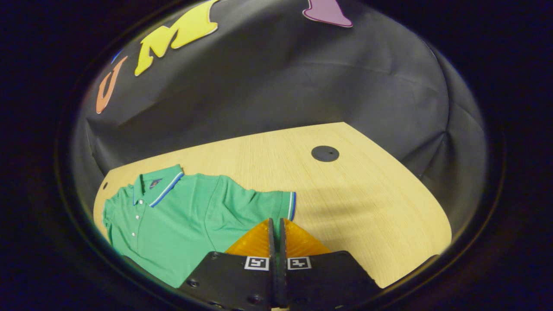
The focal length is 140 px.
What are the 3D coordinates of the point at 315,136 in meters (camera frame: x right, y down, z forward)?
(0.086, -0.059, 0.306)

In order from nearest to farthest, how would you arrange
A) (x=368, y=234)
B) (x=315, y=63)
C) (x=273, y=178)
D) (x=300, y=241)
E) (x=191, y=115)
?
(x=300, y=241), (x=368, y=234), (x=273, y=178), (x=315, y=63), (x=191, y=115)

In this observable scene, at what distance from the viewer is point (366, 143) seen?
26.4 centimetres

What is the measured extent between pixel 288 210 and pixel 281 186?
50mm

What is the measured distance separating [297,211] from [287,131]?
0.237 m

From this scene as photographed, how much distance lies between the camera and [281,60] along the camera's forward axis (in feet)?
0.771

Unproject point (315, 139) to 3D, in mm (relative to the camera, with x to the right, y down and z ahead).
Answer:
(83, -49, 295)

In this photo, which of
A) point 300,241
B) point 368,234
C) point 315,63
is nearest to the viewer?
point 300,241

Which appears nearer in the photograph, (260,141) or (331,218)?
(331,218)

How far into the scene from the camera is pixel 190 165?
0.268 metres

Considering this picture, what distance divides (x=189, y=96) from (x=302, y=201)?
37.3 centimetres

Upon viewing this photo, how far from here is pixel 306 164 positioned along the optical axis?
0.753ft

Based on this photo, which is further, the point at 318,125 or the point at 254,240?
the point at 318,125

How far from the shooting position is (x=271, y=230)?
111 millimetres

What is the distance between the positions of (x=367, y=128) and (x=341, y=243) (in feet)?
1.211

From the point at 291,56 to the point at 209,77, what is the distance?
20.0cm

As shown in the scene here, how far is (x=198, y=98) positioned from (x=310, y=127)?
31.0 centimetres

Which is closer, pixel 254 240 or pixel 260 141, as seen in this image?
pixel 254 240

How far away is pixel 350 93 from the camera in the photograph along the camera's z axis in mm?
290

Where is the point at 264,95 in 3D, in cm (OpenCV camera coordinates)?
(-3.2, -17.5, 29.9)

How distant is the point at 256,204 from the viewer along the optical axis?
6.75 inches

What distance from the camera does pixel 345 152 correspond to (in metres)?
0.245

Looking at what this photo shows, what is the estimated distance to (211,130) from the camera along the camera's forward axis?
35.3cm
